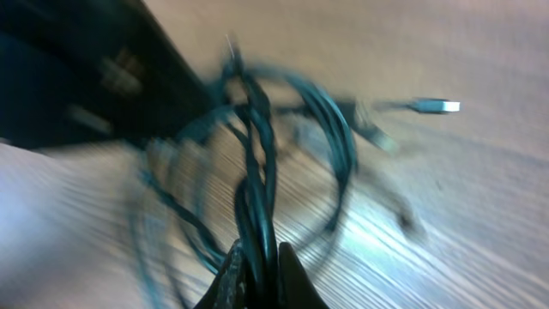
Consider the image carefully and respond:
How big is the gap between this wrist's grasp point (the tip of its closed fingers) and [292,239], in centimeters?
20.0

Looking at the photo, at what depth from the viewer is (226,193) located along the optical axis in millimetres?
318

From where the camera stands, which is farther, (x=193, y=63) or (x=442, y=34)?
(x=193, y=63)

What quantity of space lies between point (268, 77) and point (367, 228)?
0.725ft

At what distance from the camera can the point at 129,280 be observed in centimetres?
30.0

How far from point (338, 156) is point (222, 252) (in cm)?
16.3

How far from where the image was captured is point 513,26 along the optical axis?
0.33 m

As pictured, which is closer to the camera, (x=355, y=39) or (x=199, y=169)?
(x=199, y=169)

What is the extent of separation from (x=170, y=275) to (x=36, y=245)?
7.25 inches

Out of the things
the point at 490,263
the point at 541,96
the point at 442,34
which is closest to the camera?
the point at 490,263

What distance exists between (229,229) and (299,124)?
0.14 meters

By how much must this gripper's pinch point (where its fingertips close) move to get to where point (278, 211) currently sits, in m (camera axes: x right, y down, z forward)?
(0.007, 0.028, 0.205)

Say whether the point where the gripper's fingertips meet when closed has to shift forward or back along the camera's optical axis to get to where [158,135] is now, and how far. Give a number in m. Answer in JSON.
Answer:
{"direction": "forward", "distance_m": 0.037}

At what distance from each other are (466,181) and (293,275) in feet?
0.93

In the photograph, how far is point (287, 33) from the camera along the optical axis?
1.281 ft

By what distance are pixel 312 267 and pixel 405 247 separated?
0.09m

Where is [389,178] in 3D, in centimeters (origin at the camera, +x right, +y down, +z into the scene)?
(12.3, 2.7, 29.3)

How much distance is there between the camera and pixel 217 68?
388 mm

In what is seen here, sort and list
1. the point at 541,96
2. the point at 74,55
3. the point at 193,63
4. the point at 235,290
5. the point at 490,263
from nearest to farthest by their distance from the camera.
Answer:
the point at 235,290
the point at 74,55
the point at 490,263
the point at 541,96
the point at 193,63

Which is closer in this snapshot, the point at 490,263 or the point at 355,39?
the point at 490,263

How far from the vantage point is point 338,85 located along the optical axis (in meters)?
0.34

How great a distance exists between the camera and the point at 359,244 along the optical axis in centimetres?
27.4

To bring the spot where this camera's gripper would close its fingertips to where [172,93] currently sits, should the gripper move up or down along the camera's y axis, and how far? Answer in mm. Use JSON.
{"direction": "up", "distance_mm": 61}

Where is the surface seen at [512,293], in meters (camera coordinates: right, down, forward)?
(0.208, 0.122, 0.239)

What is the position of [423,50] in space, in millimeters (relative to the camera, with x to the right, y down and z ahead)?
(188, -128, 343)

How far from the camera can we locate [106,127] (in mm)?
110

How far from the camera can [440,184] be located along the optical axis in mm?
281
